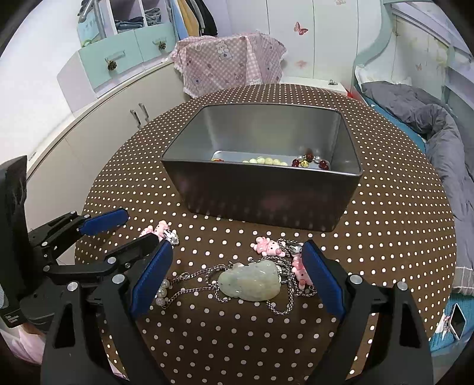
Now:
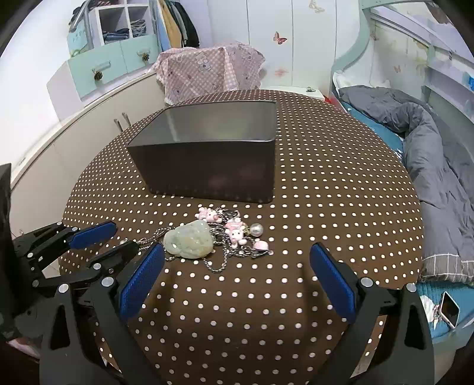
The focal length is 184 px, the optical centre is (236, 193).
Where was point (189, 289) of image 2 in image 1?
[250, 333]
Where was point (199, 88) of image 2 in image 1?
[219, 78]
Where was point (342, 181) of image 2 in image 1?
[395, 205]
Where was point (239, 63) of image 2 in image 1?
[261, 53]
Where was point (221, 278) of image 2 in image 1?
[286, 320]
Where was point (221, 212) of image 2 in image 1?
[284, 245]
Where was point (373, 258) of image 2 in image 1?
[418, 287]
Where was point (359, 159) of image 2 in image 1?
[406, 177]
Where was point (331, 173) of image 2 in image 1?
[385, 194]
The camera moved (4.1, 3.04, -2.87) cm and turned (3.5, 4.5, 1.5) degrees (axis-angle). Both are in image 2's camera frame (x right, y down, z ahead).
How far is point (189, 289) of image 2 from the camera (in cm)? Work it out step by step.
Match in image 1: (250, 333)
Lens distortion: too large to triangulate
Depth by eye: about 12.4 cm
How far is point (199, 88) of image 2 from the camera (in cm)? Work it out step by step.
Match in image 1: (219, 78)
Lens distortion: too large to triangulate
Depth by eye: about 99.6 cm
